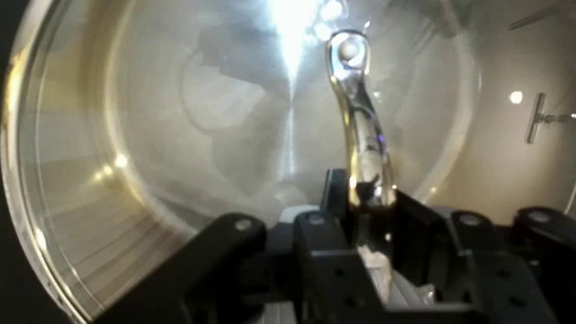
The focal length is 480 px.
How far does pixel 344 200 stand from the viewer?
147mm

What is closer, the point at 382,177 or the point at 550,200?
the point at 382,177

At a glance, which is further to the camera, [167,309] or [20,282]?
[20,282]

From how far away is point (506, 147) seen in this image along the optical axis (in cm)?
24.4

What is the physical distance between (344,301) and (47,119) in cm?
16.9

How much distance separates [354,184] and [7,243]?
0.280 metres

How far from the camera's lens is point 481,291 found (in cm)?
9.4

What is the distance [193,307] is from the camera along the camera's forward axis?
96 mm

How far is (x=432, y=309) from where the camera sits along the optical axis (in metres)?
0.098

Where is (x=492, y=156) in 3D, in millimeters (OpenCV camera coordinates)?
(102, -3, 248)

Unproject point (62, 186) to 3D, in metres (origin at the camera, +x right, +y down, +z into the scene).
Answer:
(-0.104, 0.011, 0.218)

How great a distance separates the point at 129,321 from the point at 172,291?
0.011 meters

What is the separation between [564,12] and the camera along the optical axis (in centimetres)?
21.3

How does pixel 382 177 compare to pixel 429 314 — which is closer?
pixel 429 314

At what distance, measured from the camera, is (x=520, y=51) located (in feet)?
0.769

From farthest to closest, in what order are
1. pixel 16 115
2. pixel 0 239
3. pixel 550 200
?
pixel 0 239 → pixel 550 200 → pixel 16 115

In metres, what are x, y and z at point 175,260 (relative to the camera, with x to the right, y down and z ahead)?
(-0.025, 0.022, 0.108)

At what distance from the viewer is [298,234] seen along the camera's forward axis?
0.387 ft

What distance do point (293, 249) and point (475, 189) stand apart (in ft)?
0.517

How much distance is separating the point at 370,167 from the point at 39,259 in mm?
148

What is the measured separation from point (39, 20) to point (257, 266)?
0.129m

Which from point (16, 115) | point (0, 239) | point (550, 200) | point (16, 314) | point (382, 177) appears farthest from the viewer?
point (16, 314)

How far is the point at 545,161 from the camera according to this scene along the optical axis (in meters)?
0.235
